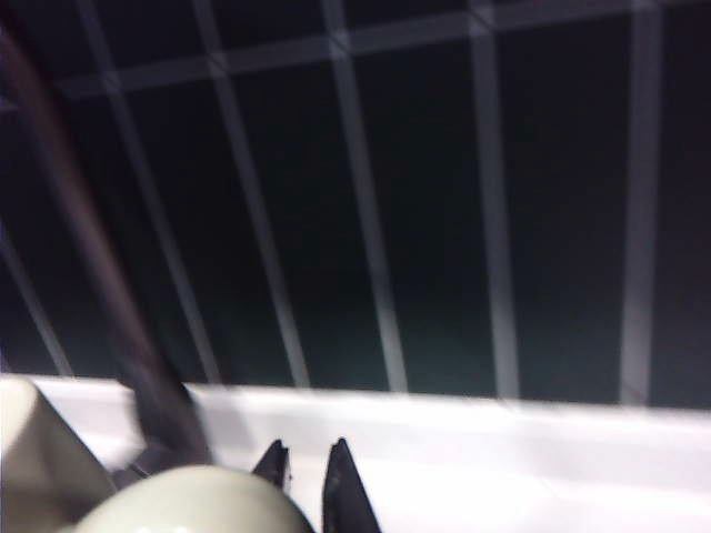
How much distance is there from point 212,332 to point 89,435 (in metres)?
0.182

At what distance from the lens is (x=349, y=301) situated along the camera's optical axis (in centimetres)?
35.3

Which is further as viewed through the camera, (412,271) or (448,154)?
(412,271)

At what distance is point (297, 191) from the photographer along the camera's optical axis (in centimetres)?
32.7

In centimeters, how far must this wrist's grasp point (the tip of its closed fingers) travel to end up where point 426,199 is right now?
23.0

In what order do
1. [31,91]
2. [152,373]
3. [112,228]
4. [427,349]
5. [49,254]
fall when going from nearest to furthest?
[31,91]
[112,228]
[152,373]
[427,349]
[49,254]

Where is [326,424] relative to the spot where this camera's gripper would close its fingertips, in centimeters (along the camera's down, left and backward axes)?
(8.7, 1.9, -29.7)

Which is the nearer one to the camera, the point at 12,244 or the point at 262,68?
the point at 262,68

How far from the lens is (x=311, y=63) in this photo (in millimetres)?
289

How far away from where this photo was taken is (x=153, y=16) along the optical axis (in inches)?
11.83

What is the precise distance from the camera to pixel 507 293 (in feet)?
1.046

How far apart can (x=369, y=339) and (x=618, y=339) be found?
6.31 inches

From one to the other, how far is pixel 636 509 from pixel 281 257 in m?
0.288

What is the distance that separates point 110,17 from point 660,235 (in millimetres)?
346

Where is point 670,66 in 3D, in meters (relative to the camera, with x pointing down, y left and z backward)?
(-0.096, -0.149, -0.245)

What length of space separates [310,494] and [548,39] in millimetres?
340

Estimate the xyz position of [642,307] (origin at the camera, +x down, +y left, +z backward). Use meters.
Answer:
(0.025, -0.166, -0.300)

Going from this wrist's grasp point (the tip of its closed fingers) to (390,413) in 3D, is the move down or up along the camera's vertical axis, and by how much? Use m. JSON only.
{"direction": "down", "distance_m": 0.073}

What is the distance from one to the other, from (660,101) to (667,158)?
0.030 meters

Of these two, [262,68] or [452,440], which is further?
[452,440]

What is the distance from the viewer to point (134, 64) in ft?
1.042

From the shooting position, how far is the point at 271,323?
379 mm

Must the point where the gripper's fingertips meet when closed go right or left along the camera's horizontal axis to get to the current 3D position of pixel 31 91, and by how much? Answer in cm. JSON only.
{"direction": "left", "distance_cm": 15.0}

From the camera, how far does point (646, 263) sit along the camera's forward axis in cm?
28.9

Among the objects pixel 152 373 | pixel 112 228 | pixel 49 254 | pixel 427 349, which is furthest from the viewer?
pixel 49 254

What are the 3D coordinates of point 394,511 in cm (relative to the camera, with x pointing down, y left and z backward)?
(17.4, -2.3, -35.8)

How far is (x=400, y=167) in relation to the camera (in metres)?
0.302
